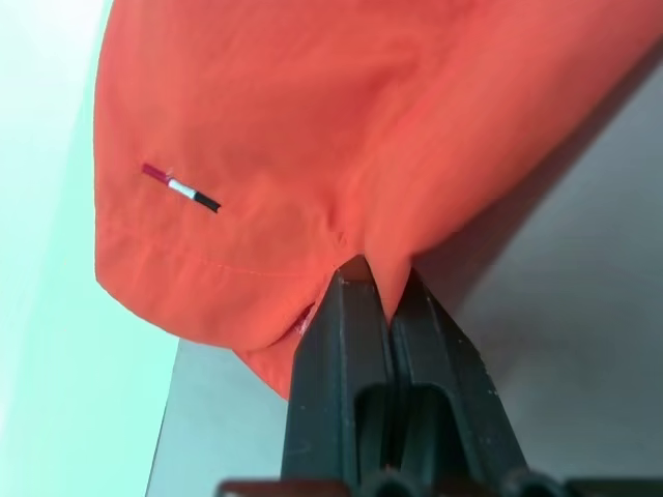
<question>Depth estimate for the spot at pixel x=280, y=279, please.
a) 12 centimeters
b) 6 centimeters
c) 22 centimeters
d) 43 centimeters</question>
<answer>a</answer>
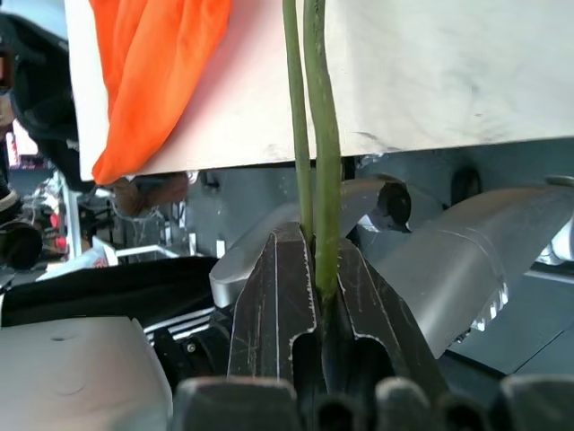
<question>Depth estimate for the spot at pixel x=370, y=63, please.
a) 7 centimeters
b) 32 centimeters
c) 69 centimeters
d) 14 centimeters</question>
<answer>d</answer>
